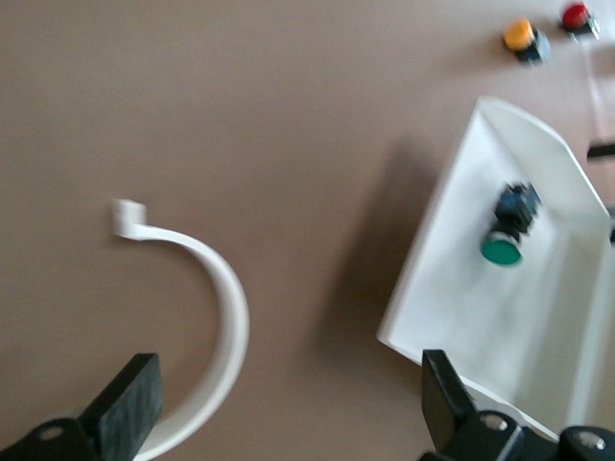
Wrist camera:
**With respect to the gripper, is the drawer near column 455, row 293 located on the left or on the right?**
Right, I think.

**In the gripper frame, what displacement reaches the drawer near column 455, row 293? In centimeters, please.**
Shift 13.5 cm right, 5.2 cm down and 24.4 cm forward.

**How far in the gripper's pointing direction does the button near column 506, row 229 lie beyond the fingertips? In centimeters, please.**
The button near column 506, row 229: 26.8 cm.

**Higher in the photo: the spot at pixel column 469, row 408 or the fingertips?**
The fingertips are higher in the photo.

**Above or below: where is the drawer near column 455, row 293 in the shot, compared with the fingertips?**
The drawer near column 455, row 293 appears above the fingertips in the shot.

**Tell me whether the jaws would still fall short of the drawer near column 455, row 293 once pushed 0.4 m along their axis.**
No.

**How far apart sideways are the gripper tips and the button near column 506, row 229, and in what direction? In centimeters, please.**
Probably 19.1 cm right.

